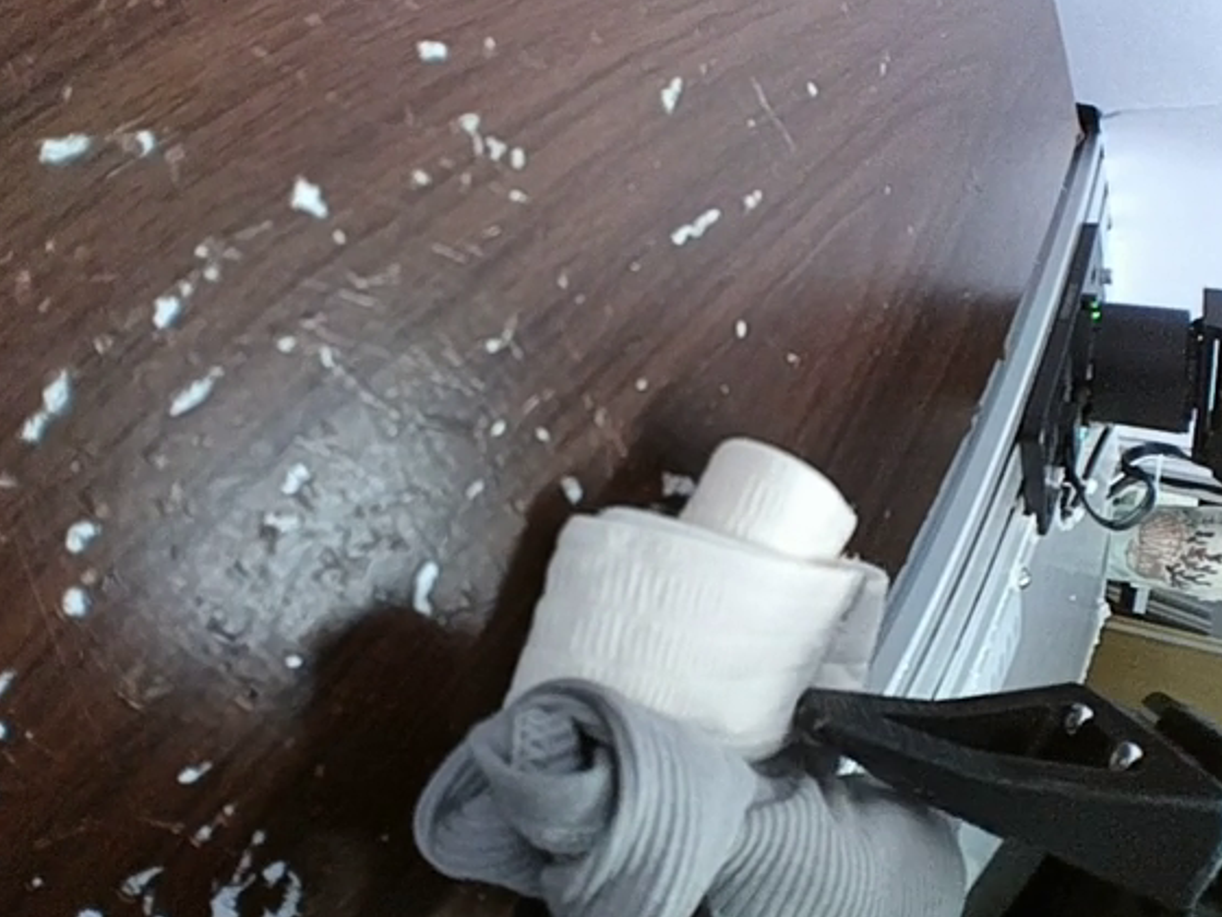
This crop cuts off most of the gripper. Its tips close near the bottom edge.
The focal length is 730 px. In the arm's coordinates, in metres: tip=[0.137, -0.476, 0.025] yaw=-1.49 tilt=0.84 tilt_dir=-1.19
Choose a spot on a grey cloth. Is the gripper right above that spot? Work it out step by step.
Grey cloth: at (590, 804)
Going straight down, the gripper lands at: (535, 835)
Error right in the picture ≈ -0.014 m (as if seen from straight overhead; perspective puts the point's pixel right of the landing spot)
Error up in the picture ≈ 0.027 m
Picture right, in the arm's axes = (cos(yaw), sin(yaw)) = (cos(-1.49), sin(-1.49)) = (0.081, -0.997)
Picture up, in the arm's axes = (-sin(yaw), cos(yaw)) = (0.997, 0.081)
Move = error right × picture right + error up × picture up = -0.014 × (0.081, -0.997) + 0.027 × (0.997, 0.081) = (0.026, 0.016) m
New position = tip + move = (0.137, -0.476) + (0.026, 0.016) = (0.163, -0.460) m
Length of the move = √(0.026² + 0.016²) = 0.031 m
Lined up (within 0.02 m)? 0.031 ≥ 0.02, so no
